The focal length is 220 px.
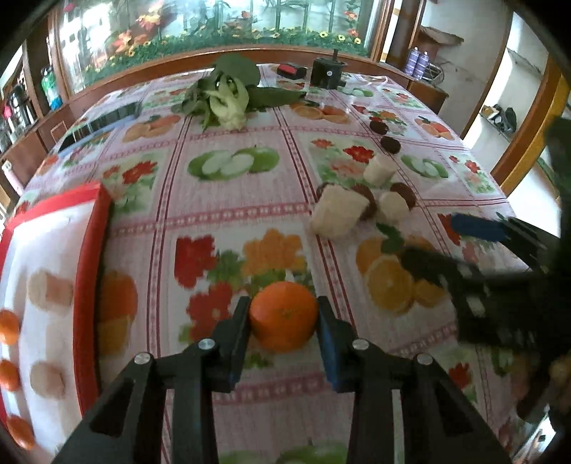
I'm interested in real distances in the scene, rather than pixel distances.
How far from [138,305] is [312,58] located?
4.144ft

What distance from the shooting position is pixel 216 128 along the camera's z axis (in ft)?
0.725

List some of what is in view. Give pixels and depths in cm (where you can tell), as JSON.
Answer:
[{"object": "black round container", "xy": [328, 72], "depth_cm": 30.8}, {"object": "leafy green vegetable", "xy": [227, 96], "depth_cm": 20.0}, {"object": "red-rimmed tray", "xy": [87, 286]}, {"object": "printed tablecloth", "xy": [227, 200], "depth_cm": 16.6}]

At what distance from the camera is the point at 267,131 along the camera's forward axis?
222 mm

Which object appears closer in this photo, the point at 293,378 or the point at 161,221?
the point at 293,378

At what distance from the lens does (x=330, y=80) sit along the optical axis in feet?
1.062

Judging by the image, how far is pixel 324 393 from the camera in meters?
0.103

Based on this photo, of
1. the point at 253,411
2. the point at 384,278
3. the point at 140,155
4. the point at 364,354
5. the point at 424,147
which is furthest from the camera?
the point at 424,147

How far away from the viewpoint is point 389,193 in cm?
15.4

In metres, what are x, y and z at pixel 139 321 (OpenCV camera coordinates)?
(-0.091, 0.048, 0.112)

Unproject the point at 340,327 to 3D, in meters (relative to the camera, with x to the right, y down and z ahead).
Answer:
(0.025, 0.035, 0.089)

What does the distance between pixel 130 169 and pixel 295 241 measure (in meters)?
0.191

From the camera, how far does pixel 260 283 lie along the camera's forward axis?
0.135 m

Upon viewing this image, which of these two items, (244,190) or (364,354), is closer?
(364,354)

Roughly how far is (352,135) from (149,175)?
0.237m

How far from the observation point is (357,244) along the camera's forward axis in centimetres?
15.6

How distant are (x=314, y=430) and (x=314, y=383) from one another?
3.1 centimetres

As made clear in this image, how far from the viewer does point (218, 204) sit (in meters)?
0.163
